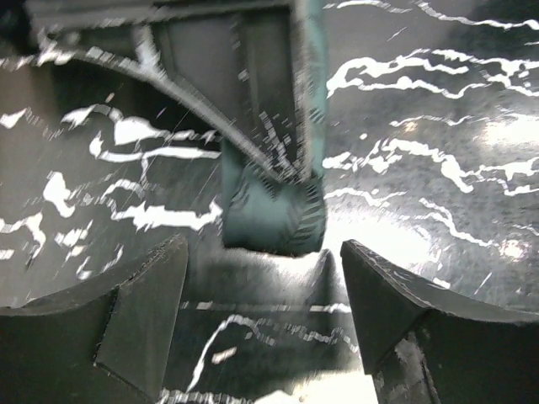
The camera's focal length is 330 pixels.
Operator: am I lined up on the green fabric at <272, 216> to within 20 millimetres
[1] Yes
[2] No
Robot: [1]
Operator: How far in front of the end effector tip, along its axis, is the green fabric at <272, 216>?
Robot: 1.1 centimetres
